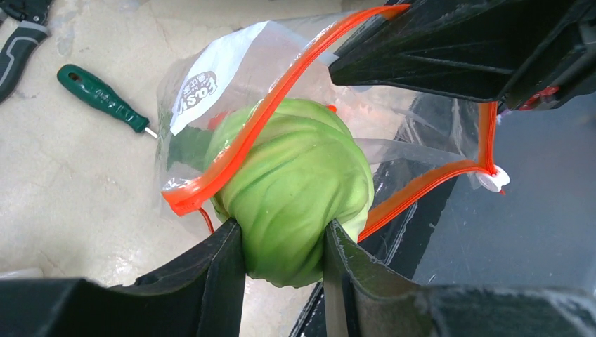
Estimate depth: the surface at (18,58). 0.278 meters.
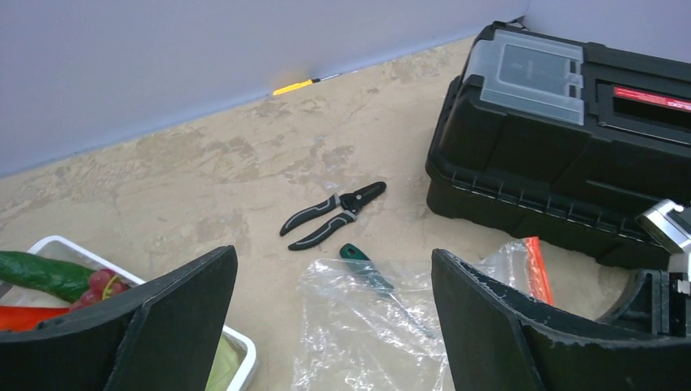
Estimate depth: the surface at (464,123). 0.377 meters.
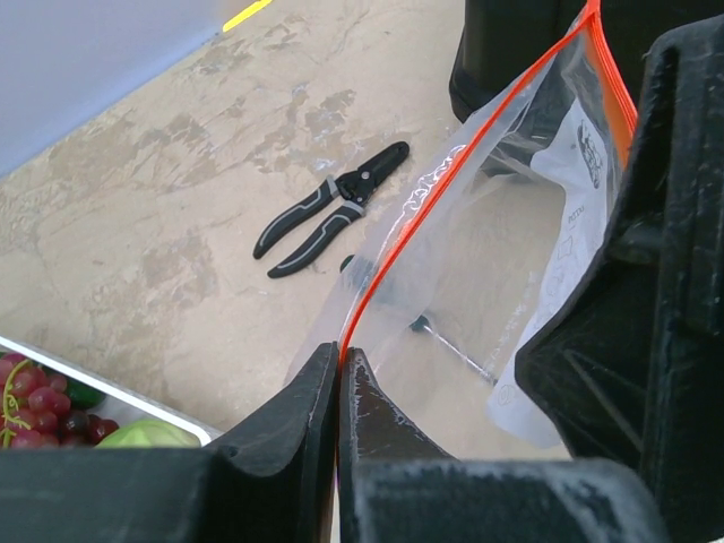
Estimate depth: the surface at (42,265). 0.523 meters.
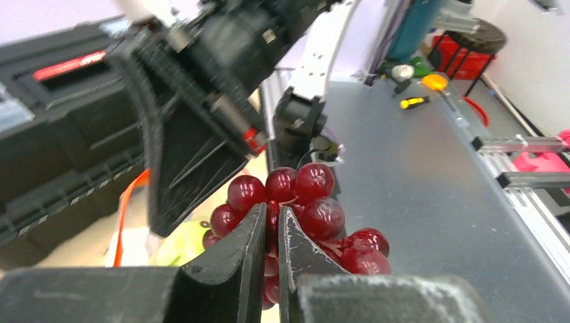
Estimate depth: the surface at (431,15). 0.758 meters.
